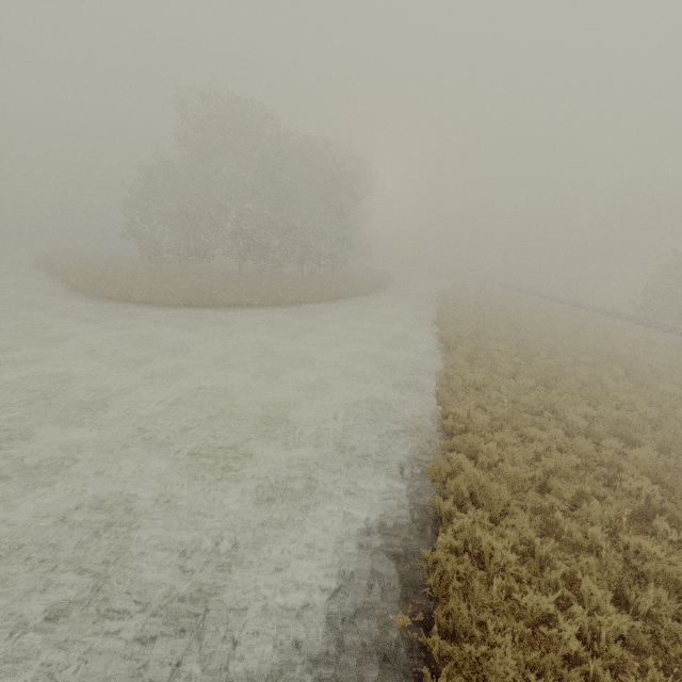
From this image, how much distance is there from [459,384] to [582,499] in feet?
17.5

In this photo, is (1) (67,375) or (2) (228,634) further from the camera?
(1) (67,375)

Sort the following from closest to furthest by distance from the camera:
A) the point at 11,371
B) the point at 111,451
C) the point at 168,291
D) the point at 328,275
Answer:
1. the point at 111,451
2. the point at 11,371
3. the point at 168,291
4. the point at 328,275

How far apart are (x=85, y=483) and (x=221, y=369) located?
21.3 feet

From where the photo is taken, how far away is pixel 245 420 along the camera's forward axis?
9781 millimetres

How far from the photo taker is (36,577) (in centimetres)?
504

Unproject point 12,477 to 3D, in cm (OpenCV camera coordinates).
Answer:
(-665, 277, 690)

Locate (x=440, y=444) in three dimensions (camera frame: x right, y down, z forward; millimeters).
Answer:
(2561, 2671, 8766)

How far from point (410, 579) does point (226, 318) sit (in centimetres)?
1766

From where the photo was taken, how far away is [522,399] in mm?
10625

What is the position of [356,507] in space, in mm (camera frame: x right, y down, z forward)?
(302, 3257, 6660)

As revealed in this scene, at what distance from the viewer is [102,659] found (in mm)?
4129

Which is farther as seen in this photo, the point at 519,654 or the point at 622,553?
the point at 622,553

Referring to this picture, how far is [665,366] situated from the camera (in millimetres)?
16438

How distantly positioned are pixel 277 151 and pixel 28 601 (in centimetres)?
3229

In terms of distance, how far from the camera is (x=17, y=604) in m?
4.66

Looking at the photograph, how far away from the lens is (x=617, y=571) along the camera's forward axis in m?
5.03

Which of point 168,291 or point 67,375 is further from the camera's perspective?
point 168,291

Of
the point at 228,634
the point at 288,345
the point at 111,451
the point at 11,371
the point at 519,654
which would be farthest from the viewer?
the point at 288,345

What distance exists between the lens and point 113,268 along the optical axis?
33.8 meters
